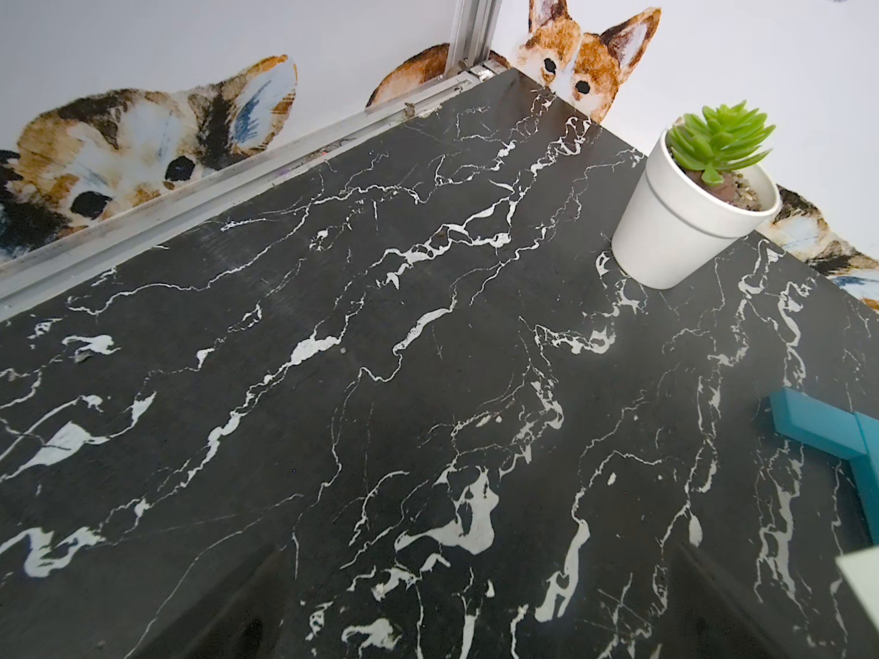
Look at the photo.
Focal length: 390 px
Q: Before I do anything, I need to know how wide the teal block at pixel column 820, row 425 is.
A: about 0.033 m
